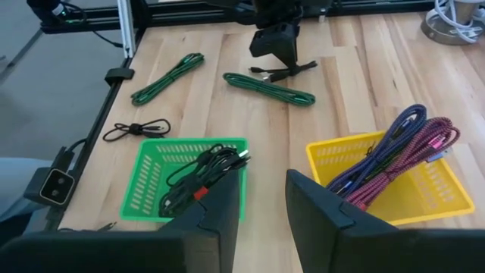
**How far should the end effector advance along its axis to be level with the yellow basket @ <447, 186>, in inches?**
5.8 in

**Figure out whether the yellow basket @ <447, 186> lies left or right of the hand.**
Right

